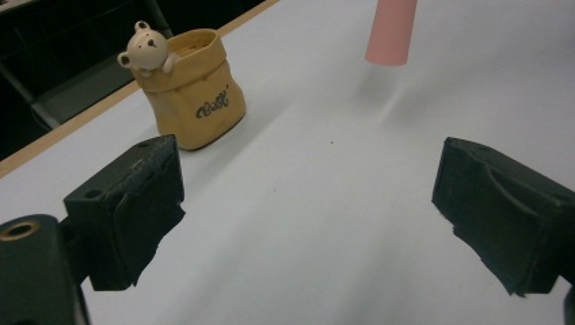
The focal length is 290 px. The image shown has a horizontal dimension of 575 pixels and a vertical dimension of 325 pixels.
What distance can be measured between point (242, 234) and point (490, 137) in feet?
0.587

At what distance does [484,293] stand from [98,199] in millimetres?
157

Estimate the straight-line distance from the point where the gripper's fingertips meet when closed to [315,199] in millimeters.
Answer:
84

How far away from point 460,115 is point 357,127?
0.076 metres

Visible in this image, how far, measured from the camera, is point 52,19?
135.8 centimetres

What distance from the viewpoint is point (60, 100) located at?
1410 millimetres

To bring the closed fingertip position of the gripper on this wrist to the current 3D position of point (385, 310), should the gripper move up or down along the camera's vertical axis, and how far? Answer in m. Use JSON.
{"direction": "down", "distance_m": 0.063}

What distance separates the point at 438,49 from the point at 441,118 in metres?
0.117

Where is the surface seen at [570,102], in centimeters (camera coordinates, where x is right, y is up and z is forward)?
(20.0, 4.2, 20.5)

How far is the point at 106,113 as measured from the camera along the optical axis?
1.220ft

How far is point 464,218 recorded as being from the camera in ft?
0.276

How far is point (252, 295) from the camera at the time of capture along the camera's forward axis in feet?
0.512

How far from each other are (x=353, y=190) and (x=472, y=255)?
0.241ft

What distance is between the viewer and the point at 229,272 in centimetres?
16.9

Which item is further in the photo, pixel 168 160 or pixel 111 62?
pixel 111 62

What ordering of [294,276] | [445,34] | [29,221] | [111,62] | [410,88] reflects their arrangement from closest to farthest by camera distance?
[29,221] < [294,276] < [410,88] < [445,34] < [111,62]

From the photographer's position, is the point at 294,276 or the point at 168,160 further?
the point at 294,276

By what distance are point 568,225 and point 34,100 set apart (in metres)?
1.738

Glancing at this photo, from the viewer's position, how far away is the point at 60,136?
15.45 inches

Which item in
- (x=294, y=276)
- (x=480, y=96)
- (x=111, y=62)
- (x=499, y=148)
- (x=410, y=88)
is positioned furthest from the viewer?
(x=111, y=62)

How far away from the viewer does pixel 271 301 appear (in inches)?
5.97

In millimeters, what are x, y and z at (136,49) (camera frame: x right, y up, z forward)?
(-102, 76, 198)

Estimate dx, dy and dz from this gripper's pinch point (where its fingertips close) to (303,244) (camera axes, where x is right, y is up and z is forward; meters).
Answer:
(-0.001, -0.042, 0.059)

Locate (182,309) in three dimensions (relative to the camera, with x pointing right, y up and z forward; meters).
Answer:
(-0.057, -0.081, 0.159)

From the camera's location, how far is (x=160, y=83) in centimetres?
22.1

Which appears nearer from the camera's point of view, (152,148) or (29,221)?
(29,221)

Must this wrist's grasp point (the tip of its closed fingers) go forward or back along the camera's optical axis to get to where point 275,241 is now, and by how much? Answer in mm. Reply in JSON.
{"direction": "forward", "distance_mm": 65}
